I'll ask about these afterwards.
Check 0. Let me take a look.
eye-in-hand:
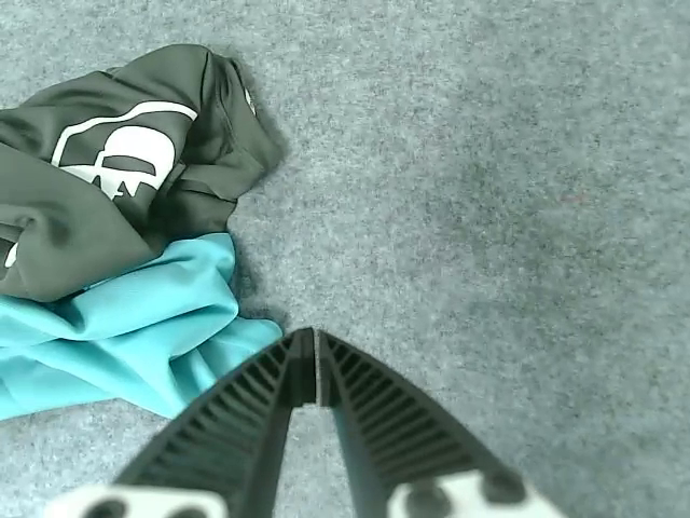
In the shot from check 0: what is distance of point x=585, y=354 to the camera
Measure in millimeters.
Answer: 268
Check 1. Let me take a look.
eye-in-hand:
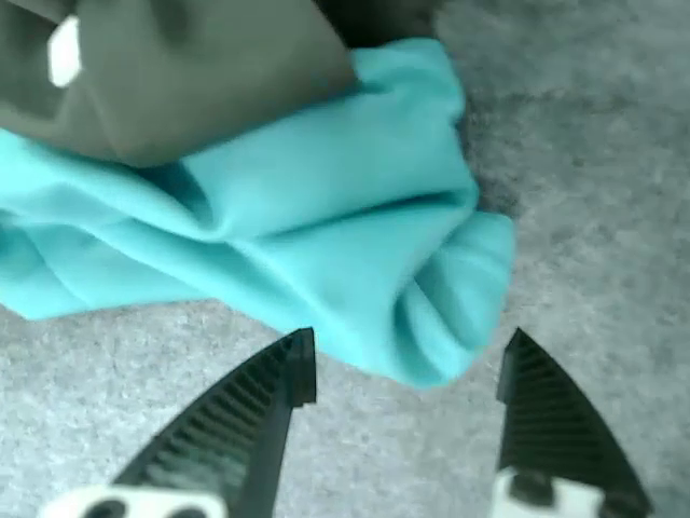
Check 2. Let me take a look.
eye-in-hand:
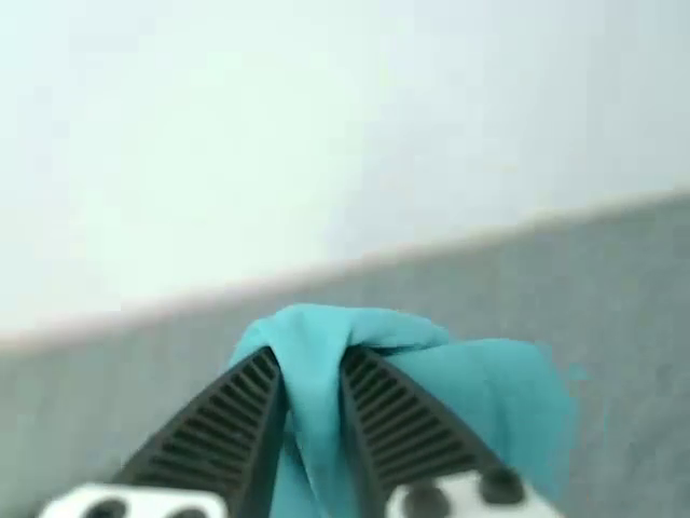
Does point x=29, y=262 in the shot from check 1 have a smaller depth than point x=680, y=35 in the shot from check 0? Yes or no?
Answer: Yes.
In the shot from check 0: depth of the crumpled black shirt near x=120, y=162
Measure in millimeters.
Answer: 265
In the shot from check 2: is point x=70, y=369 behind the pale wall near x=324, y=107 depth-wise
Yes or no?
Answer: Yes.
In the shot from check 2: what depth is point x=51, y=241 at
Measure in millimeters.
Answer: 441
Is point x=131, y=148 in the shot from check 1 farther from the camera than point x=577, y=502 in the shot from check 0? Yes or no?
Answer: No.
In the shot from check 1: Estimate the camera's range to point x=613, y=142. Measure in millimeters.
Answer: 168
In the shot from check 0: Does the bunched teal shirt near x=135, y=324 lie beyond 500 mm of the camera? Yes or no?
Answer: No.
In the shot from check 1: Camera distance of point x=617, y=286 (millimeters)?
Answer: 182
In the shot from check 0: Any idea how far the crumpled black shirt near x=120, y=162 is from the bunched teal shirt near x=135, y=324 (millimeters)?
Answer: 88
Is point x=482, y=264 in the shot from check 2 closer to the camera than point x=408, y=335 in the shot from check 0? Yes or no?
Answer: No.
